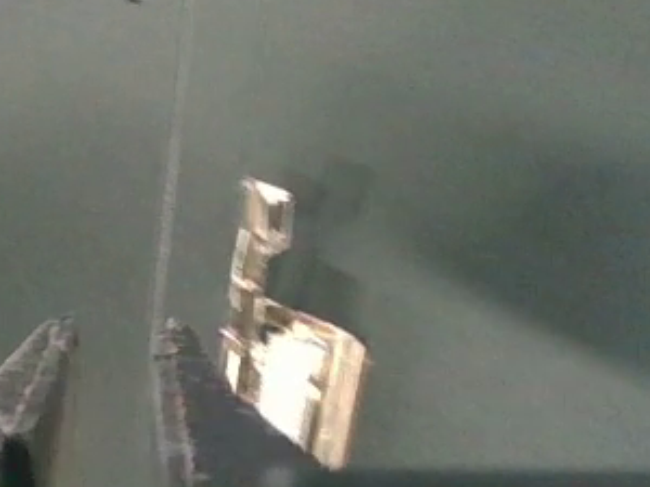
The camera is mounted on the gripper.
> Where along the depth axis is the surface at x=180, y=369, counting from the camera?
11.6 centimeters
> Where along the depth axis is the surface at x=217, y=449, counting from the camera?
8.9 centimeters
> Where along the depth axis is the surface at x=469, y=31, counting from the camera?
18.2 centimeters
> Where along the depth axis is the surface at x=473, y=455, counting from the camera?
20.5 centimeters
